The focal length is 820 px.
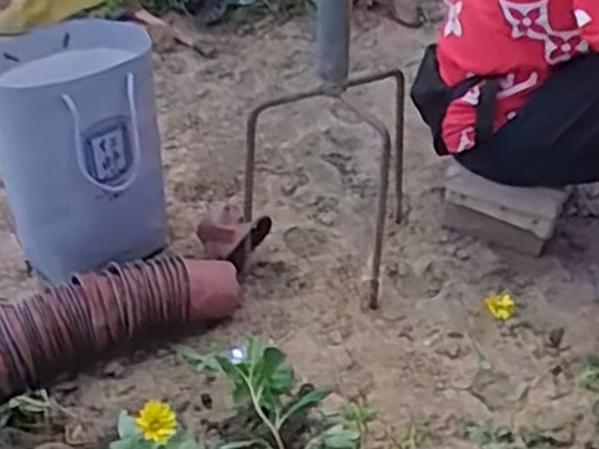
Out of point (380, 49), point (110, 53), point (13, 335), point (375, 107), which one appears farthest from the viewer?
point (380, 49)

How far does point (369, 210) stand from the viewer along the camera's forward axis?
1371 millimetres

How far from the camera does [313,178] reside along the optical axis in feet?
4.746

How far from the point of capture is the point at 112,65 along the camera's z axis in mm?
1038

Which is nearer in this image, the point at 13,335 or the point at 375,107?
the point at 13,335

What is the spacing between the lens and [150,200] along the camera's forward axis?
1133mm

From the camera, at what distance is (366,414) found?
893mm

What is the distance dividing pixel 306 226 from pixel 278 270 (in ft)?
0.397

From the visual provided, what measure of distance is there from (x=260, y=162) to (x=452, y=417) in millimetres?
622

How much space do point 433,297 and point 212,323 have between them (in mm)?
327

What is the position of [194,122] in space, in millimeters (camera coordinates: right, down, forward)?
(-199, -194, 1563)

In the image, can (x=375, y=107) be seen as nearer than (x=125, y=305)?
No

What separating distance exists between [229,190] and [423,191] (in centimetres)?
33.4

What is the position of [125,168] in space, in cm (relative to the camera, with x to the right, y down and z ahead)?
(-23.2, -7.5, 109.8)

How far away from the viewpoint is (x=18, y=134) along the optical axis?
3.401 feet

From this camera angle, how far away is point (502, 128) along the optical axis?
3.668ft

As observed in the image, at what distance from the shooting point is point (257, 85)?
67.51 inches

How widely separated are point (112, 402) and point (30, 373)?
10.6cm

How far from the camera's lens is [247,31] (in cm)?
185.2

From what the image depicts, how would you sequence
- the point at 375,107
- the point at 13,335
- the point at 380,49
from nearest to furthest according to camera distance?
the point at 13,335 → the point at 375,107 → the point at 380,49

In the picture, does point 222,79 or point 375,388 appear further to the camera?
point 222,79

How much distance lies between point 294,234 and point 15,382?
19.71 inches

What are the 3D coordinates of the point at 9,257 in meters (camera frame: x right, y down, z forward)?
(-0.438, 0.050, 1.245)
